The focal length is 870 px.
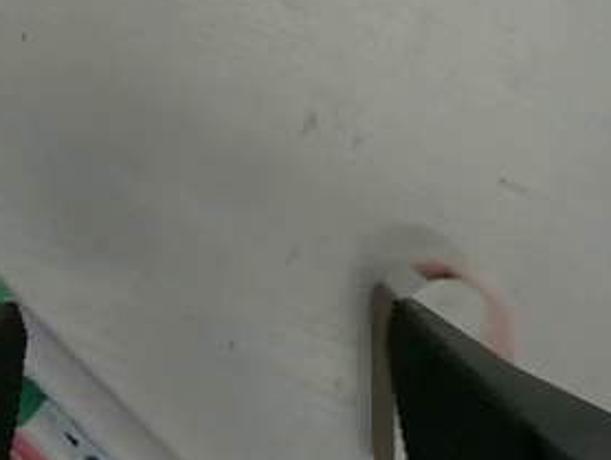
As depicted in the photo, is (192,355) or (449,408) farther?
(192,355)

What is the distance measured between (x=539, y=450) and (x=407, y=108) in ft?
0.563

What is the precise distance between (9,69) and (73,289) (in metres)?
0.065

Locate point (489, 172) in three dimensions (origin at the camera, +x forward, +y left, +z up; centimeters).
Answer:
(25.7, -5.3, 1.7)

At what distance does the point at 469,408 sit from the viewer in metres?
0.107

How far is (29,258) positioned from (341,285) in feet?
0.297

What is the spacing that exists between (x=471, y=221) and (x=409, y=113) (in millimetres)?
37

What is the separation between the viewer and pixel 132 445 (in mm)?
253

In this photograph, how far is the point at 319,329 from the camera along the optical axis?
0.847 feet

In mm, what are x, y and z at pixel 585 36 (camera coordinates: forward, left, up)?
(254, -80, 56)

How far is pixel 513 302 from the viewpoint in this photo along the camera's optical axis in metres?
0.266

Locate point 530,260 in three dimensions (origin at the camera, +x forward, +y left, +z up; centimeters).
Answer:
(26.4, -6.6, -0.9)

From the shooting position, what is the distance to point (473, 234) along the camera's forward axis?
260 mm

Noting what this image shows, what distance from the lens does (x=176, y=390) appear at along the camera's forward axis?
10.04 inches

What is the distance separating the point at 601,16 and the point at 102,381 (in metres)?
0.178

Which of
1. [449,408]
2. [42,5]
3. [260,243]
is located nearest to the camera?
[449,408]

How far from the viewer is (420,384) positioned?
132 millimetres

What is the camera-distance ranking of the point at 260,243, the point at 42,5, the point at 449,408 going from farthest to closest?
1. the point at 260,243
2. the point at 42,5
3. the point at 449,408

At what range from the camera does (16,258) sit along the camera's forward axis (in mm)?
240

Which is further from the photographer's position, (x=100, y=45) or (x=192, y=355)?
(x=192, y=355)

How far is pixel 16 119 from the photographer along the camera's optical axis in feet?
0.765

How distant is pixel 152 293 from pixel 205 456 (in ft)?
0.173
